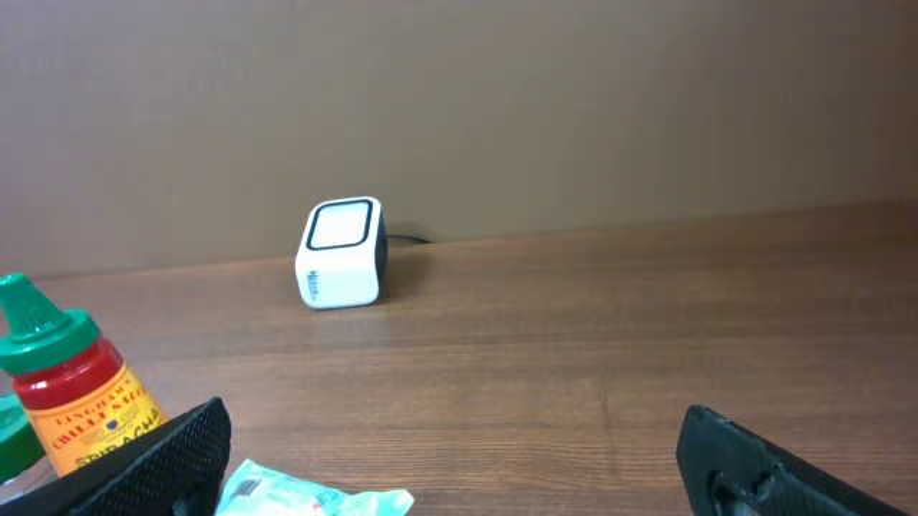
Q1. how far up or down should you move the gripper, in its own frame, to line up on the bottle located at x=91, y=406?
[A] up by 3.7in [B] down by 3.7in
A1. B

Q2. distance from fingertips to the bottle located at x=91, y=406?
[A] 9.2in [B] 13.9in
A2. A

